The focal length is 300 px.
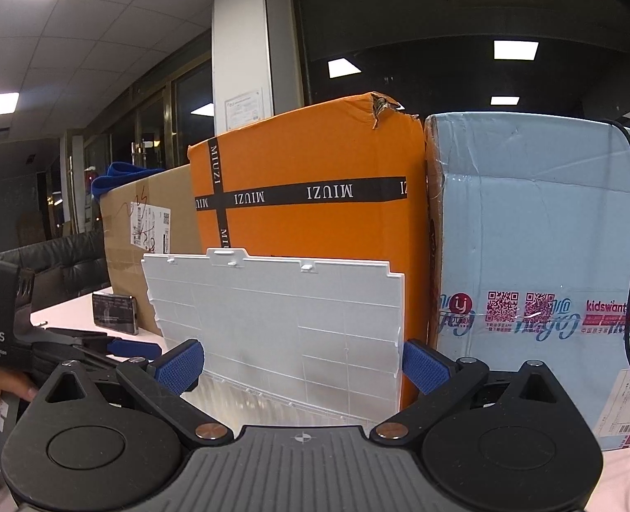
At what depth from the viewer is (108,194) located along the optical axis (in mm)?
499

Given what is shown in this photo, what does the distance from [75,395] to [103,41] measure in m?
3.192

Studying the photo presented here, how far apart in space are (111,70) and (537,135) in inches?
148.42

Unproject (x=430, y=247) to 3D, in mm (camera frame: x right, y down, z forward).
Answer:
(89, -7, 227)

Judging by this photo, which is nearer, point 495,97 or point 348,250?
point 348,250

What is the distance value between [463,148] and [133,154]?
4.079 m

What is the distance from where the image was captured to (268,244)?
0.799ft

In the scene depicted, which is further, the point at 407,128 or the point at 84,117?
the point at 84,117

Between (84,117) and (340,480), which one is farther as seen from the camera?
(84,117)

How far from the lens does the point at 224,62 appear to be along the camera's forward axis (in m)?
1.738

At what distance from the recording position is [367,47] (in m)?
2.598

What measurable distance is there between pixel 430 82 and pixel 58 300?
3.878m

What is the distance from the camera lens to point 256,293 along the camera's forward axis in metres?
0.155

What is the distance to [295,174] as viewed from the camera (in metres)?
0.211

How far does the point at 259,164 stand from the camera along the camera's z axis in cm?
22.8

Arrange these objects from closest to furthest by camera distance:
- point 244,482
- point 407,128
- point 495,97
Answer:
point 244,482
point 407,128
point 495,97

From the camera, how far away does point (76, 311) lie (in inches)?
25.48

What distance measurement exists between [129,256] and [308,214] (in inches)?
16.99

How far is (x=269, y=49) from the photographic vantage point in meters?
1.589

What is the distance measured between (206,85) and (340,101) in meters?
3.080

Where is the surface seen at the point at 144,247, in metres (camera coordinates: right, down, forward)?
(-0.283, -0.016, 0.457)

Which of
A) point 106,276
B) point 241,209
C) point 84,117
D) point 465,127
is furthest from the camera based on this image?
point 84,117

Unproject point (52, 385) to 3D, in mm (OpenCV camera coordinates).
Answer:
(-74, 36, 57)
